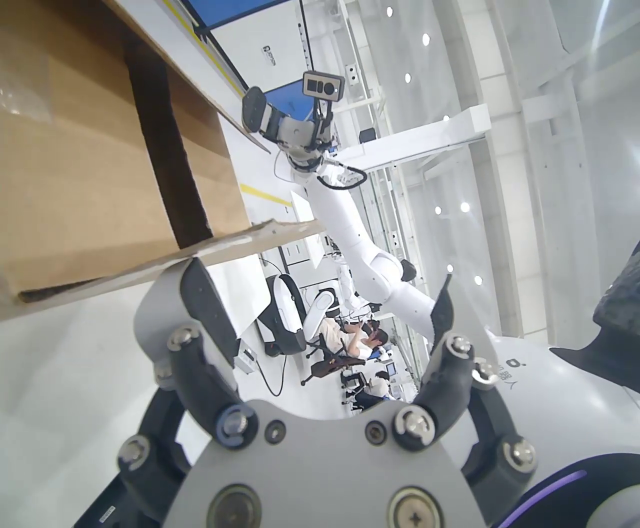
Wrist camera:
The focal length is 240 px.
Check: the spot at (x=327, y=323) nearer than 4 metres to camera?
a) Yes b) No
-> a
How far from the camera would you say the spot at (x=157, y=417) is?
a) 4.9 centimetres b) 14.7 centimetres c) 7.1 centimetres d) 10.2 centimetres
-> c
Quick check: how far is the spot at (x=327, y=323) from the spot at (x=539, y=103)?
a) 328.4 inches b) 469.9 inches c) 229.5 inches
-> c
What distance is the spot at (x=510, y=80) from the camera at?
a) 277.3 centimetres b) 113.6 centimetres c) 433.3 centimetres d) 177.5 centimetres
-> c
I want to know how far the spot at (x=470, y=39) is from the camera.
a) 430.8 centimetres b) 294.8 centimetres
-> a
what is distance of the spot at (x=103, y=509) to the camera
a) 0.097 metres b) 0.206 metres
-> b
